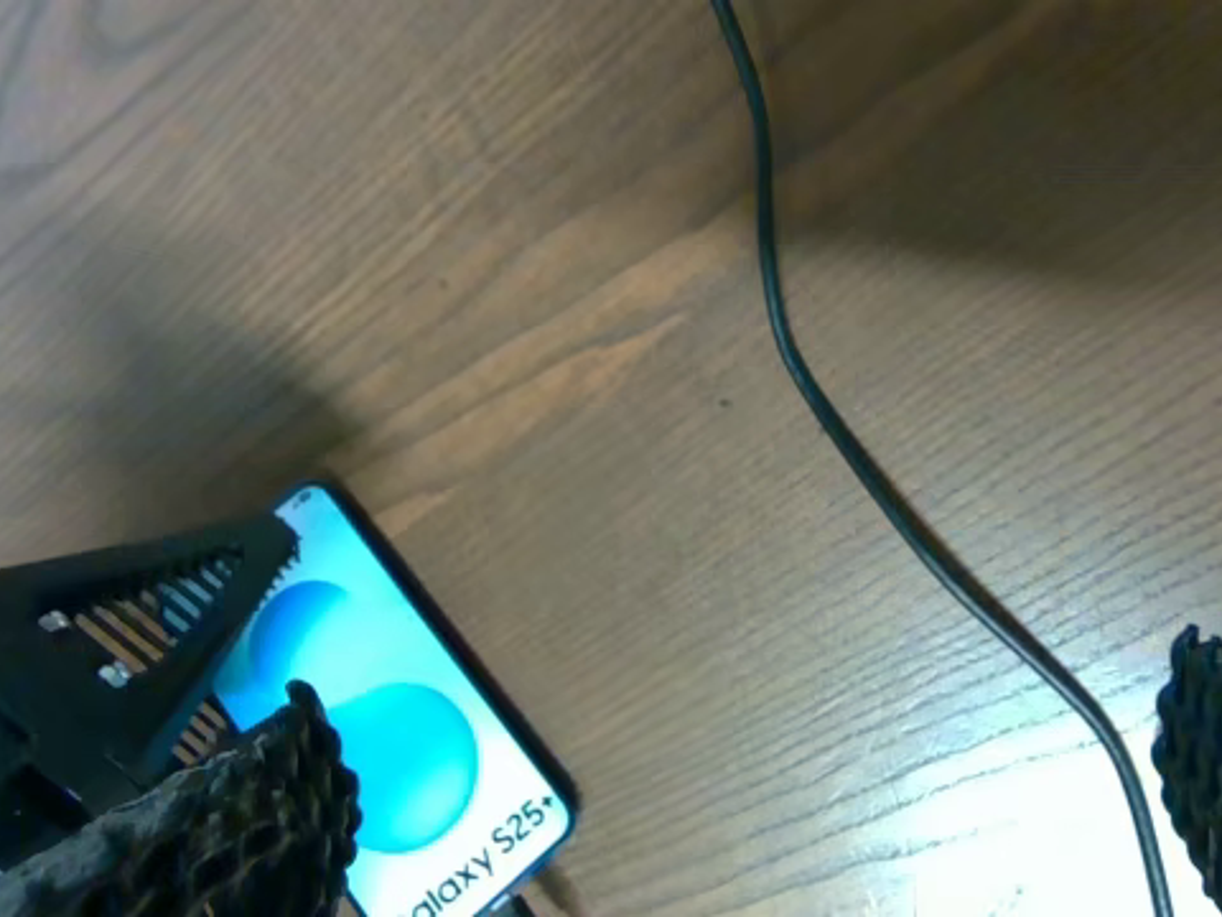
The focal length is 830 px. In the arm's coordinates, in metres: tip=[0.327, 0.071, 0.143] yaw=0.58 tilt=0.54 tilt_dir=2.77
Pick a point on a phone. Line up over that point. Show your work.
Phone: pixel (464, 785)
Spot straight below the gripper: (904, 576)
Offset right in the image: about -0.147 m
Offset up in the image: about -0.079 m
Image right, in the arm's axes = (cos(yaw), sin(yaw)) = (cos(0.58), sin(0.58)) = (0.836, 0.548)
Image up, in the arm's axes = (-sin(yaw), cos(yaw)) = (-0.548, 0.836)
Move = offset right * image right + offset up * image up = -0.147 * (0.836, 0.548) + (-0.079) * (-0.548, 0.836) = (-0.080, -0.147) m
Goal = tip + move = (0.327, 0.071) + (-0.080, -0.147) = (0.247, -0.076) m
Length of the move = sqrt((-0.080)^2 + (-0.147)^2) = 0.167 m
Lined up to begin with (within 0.02 m)? 0.167 >= 0.02, so no
